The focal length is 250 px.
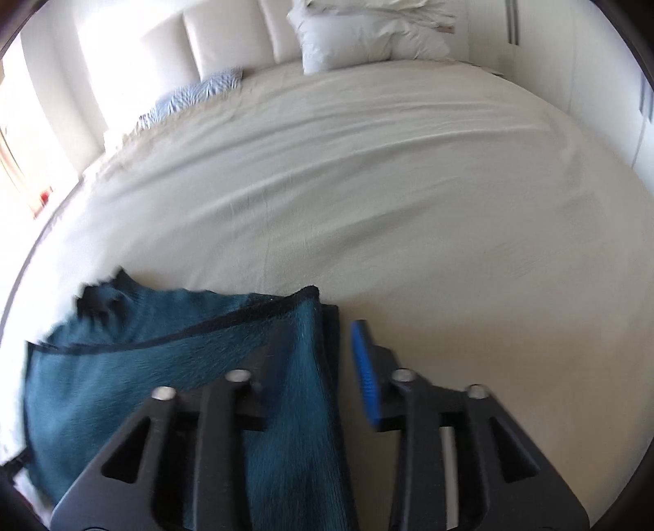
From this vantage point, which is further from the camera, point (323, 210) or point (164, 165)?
point (164, 165)

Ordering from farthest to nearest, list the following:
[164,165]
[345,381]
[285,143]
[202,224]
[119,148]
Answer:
[119,148], [164,165], [285,143], [202,224], [345,381]

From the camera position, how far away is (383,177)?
0.249m

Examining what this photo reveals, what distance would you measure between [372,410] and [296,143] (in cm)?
35.5

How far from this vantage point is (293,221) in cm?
23.5

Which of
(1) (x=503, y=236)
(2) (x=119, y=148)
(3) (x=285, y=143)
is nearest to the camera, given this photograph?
(1) (x=503, y=236)

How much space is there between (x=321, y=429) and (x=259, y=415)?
70 millimetres

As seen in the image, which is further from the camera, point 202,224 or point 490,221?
point 202,224

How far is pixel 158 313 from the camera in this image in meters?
0.189

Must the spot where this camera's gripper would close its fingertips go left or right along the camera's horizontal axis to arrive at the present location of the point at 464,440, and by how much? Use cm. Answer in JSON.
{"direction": "right", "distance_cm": 4.0}

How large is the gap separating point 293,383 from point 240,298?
78 millimetres

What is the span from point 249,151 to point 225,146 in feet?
0.270

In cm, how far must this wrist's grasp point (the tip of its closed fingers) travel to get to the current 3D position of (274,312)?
4.7

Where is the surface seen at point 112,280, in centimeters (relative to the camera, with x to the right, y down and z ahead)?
(-24.6, 1.8, 22.0)

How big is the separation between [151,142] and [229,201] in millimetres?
731

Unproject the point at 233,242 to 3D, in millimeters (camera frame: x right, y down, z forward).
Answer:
(-86, -22, 235)

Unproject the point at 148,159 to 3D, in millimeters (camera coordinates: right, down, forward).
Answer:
(-479, -291, 531)

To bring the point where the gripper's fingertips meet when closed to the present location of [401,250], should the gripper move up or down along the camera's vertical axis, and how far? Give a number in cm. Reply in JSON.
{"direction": "up", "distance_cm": 4.7}

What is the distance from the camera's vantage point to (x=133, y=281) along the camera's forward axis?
0.217 metres

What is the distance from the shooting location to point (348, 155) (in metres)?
0.286

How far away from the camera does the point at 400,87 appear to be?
0.451m

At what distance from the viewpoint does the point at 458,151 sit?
259mm

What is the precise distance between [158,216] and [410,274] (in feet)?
1.093

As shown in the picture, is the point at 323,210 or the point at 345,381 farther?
the point at 323,210

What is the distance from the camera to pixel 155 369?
0.147m

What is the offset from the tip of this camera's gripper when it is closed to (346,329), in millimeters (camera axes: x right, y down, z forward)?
(15, 6, 34)

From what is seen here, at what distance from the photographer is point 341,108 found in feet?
1.325
